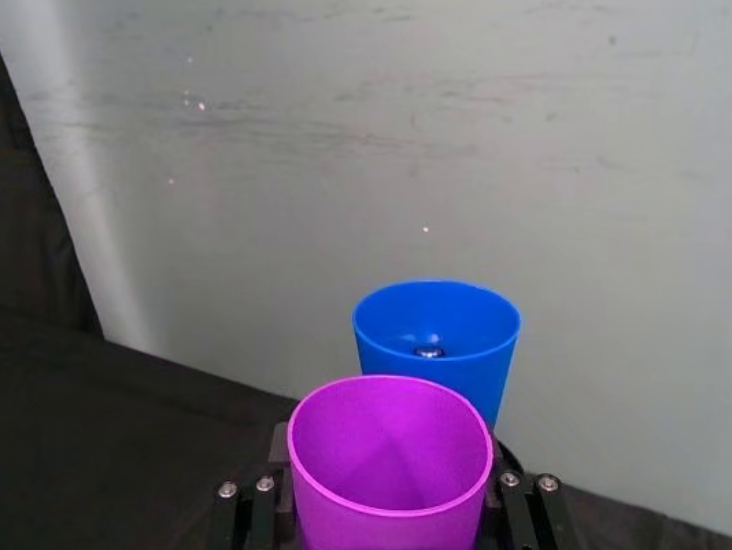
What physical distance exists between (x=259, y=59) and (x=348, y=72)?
12.3cm

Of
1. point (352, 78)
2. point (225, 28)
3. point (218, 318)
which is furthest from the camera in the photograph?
point (218, 318)

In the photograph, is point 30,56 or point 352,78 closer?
point 352,78

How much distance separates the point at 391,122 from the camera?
2.034 feet

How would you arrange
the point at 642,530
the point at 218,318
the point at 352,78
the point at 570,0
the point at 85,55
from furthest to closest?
the point at 218,318 > the point at 85,55 > the point at 352,78 > the point at 570,0 > the point at 642,530

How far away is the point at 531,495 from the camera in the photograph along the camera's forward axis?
0.460ft

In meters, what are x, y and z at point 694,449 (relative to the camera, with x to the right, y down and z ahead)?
(0.378, 0.201, 0.638)

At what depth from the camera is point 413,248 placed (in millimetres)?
679

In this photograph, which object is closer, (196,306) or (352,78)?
(352,78)

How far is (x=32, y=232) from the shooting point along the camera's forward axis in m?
0.802

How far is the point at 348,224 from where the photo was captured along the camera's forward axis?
70.4cm

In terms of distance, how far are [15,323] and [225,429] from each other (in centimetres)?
32.2

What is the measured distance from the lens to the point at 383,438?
0.526ft

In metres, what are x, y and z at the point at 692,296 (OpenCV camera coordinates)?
(0.334, 0.022, 0.564)

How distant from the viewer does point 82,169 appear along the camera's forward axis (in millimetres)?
877

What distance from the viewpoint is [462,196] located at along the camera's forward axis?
62.1 centimetres

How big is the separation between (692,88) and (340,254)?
0.430 metres

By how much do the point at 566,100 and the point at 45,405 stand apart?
0.552 meters

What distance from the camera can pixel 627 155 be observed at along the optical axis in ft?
1.749

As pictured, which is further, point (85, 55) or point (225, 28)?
point (85, 55)

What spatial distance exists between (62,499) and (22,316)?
0.304 metres

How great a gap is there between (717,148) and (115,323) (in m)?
0.968

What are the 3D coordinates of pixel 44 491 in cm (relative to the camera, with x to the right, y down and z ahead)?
(-22.0, 14.8, 36.0)
